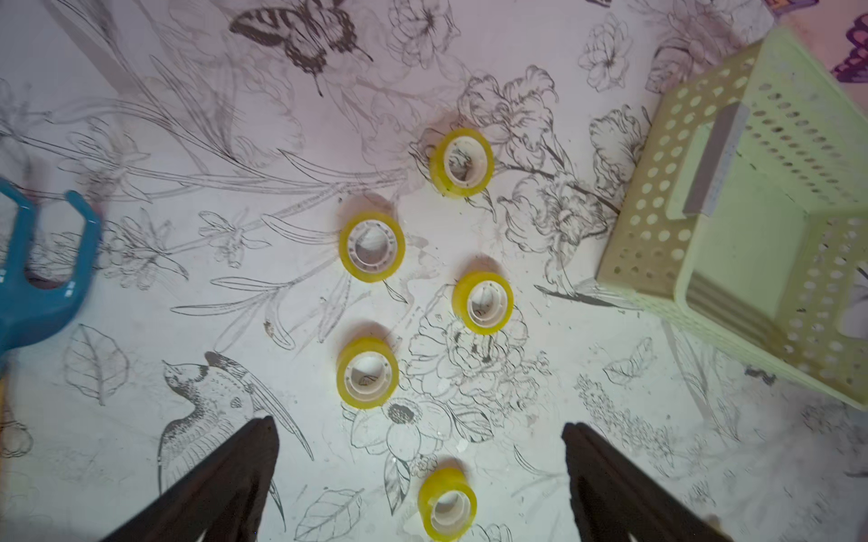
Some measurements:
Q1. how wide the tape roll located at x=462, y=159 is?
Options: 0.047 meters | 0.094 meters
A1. 0.047 meters

